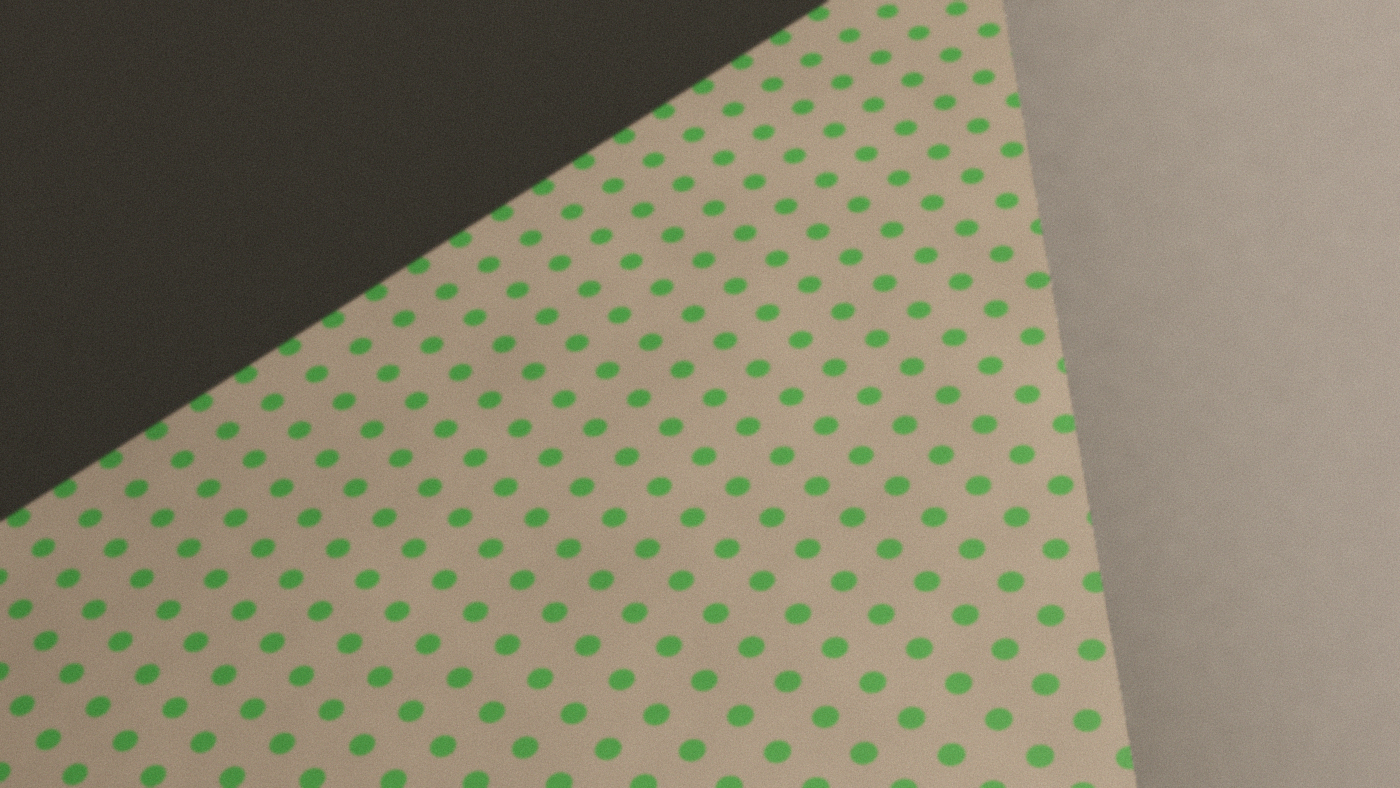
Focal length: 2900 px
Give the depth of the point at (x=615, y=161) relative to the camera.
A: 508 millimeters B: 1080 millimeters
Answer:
B
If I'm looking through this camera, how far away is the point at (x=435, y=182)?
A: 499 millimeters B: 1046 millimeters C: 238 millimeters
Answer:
B
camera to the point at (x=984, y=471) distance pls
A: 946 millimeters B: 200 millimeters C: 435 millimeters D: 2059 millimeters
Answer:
A
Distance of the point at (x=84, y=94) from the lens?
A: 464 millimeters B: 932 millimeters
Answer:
B
